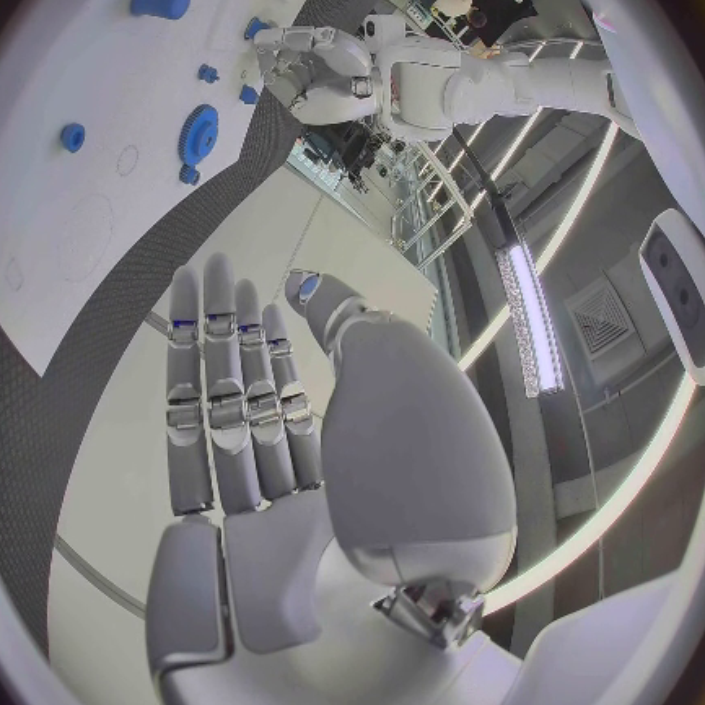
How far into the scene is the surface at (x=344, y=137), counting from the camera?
It's about 57.7 inches away.
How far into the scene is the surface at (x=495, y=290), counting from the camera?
It's about 88.9 inches away.
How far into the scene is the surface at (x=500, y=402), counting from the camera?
It's about 79.7 inches away.
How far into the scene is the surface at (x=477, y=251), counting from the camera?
It's about 101.3 inches away.
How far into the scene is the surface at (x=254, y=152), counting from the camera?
It's about 14.4 inches away.
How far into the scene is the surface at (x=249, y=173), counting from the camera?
It's about 16.3 inches away.
